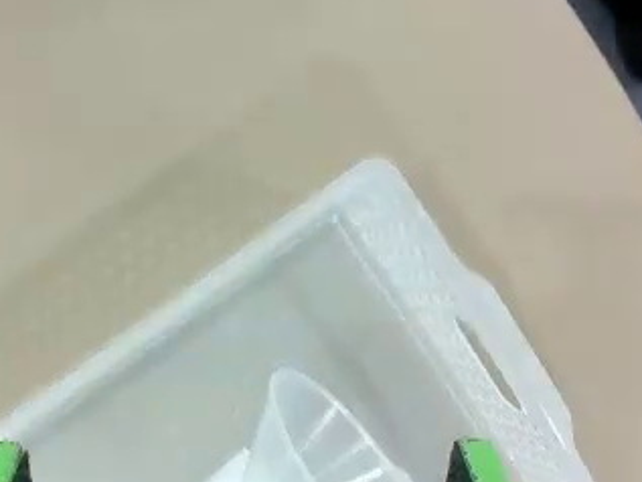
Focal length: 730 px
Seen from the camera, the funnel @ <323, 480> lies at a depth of 0.356 m.
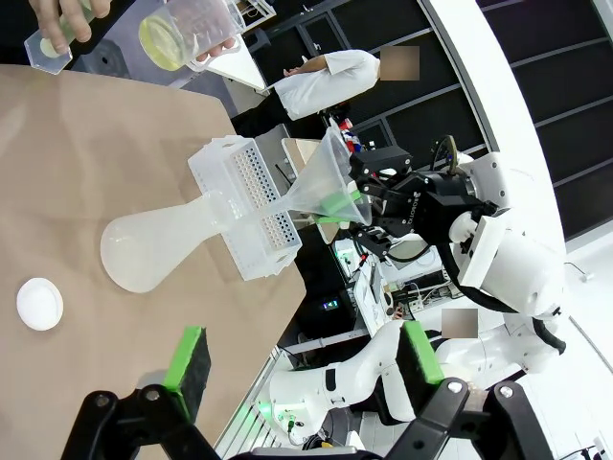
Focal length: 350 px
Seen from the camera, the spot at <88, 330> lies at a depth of 0.325 m.
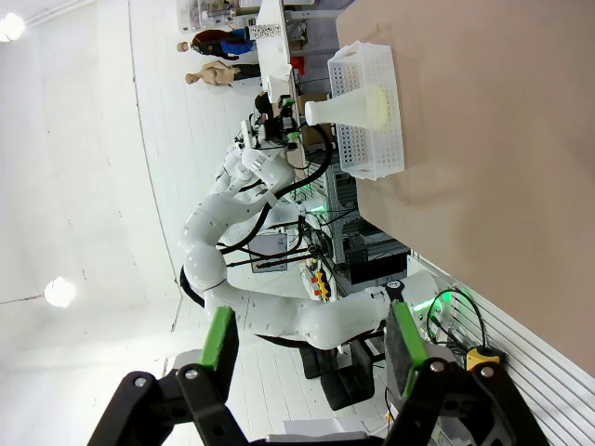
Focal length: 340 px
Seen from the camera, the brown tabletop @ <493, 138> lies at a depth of 0.406 m.
